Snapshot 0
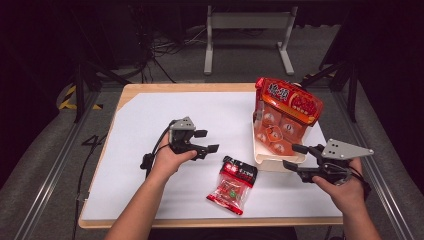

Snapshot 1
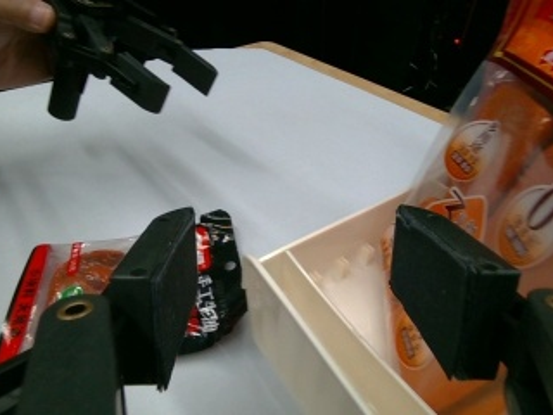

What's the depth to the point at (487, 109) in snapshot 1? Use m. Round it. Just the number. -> 0.21
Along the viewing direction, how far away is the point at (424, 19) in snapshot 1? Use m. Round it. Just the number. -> 1.61
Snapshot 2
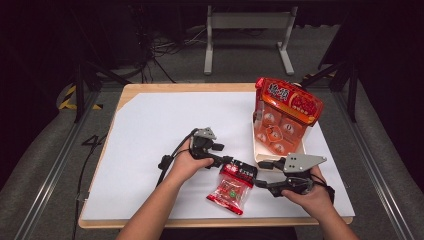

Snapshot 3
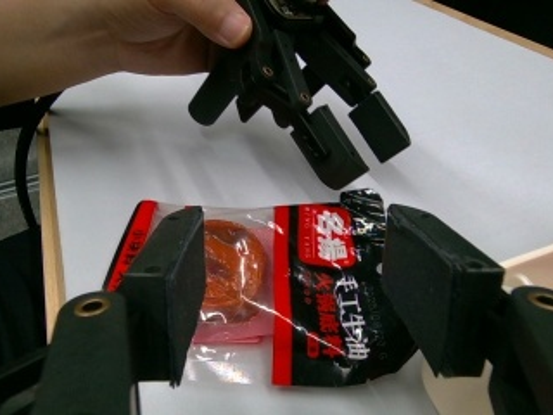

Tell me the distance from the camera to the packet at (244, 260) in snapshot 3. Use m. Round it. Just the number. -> 0.20
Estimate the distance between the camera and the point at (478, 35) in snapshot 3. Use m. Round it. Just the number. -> 0.46
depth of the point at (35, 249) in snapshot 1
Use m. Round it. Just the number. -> 0.28
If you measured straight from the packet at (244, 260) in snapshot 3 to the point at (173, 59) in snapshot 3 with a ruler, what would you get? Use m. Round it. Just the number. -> 0.14
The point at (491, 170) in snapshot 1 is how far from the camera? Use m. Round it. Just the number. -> 0.19
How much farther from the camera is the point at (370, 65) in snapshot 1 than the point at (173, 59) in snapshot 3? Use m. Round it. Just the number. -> 1.38
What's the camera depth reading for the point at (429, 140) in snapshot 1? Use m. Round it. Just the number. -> 0.44
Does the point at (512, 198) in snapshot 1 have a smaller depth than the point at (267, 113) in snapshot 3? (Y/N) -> Y.
